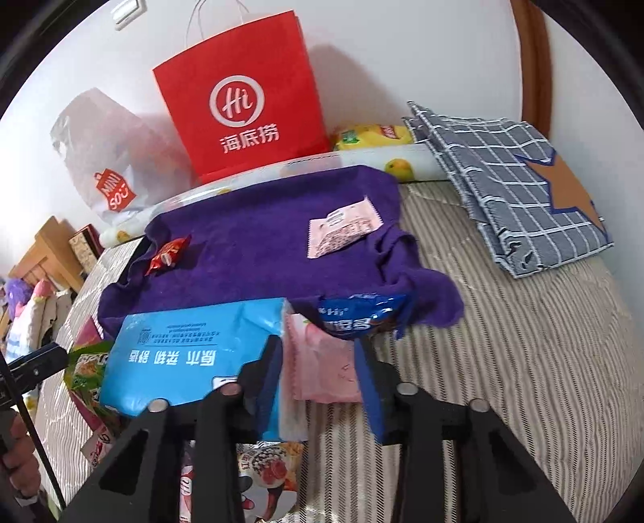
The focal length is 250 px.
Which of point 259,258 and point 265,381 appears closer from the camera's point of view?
point 265,381

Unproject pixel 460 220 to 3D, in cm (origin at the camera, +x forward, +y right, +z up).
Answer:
(25.3, 16.9, 7.0)

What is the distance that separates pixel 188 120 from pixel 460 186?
0.40 metres

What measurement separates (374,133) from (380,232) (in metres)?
0.25

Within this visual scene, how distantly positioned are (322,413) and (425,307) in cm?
10.6

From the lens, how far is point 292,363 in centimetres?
12.7

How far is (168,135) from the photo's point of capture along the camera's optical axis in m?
0.36

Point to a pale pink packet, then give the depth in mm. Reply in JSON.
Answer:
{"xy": [326, 362], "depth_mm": 127}

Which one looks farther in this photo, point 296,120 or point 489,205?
point 296,120

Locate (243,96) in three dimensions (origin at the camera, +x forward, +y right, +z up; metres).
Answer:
(0.267, -0.105, 0.259)

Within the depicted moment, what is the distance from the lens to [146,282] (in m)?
0.28

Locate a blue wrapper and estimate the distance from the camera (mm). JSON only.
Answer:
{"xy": [356, 316], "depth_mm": 153}

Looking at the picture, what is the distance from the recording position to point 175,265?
11.26 inches

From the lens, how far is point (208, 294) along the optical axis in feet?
0.79

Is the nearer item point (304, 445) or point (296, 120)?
point (304, 445)

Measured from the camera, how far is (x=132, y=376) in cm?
12.5

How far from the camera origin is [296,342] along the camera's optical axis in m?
0.13

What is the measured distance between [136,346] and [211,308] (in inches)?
2.73

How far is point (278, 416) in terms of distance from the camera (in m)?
0.10
